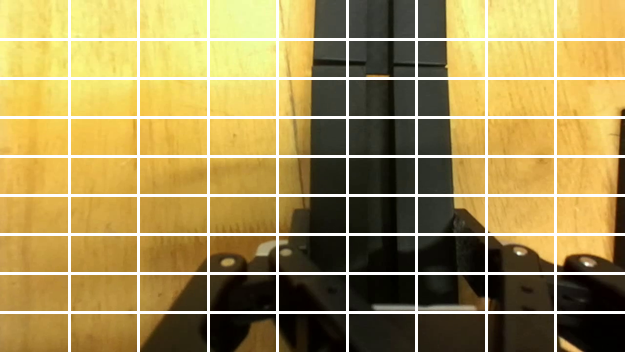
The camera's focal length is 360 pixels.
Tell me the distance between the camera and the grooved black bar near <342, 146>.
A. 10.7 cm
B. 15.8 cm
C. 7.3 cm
B.
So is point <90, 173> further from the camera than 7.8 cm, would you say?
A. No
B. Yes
B.
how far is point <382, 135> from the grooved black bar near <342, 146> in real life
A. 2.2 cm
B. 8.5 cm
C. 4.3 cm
A.
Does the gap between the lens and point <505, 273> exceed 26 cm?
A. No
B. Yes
A.
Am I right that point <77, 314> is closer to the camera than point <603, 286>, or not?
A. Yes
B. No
B.
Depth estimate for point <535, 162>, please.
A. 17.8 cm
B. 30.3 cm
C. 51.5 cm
A.
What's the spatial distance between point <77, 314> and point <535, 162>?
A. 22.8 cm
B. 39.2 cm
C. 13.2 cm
A.
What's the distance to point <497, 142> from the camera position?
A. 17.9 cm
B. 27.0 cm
A.
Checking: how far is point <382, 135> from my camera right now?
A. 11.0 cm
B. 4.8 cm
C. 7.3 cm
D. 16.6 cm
D.
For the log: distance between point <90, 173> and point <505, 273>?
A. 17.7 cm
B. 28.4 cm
A.
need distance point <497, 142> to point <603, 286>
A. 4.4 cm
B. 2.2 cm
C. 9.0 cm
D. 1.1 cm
C.
